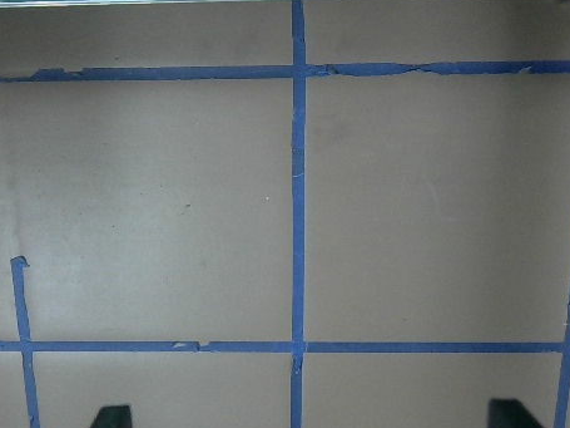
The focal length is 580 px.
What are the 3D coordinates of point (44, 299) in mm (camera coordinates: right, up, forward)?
(-215, -76, 511)

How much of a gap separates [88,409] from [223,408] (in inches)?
4.98

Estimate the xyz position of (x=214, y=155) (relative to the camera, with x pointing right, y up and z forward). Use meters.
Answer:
(-0.059, 0.049, 0.481)

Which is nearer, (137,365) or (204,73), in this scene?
(204,73)

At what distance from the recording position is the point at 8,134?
476 mm

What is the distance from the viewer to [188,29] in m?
0.457

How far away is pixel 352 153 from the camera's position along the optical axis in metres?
0.482

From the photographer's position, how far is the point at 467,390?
0.533 metres

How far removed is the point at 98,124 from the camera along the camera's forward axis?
47.5cm

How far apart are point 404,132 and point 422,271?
0.122 meters

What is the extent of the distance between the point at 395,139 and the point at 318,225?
9.5 centimetres

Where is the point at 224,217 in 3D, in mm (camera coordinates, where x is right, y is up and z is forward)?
(-52, -3, 494)

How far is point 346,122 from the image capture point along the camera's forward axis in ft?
1.561

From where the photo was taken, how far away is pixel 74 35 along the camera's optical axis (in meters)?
0.458

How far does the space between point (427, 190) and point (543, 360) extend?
0.625 feet

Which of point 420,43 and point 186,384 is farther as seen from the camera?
point 186,384

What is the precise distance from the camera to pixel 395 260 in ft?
1.652

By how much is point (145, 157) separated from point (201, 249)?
0.299ft

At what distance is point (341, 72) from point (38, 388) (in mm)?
394

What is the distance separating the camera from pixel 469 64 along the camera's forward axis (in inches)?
18.31

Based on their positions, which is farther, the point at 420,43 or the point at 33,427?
the point at 33,427
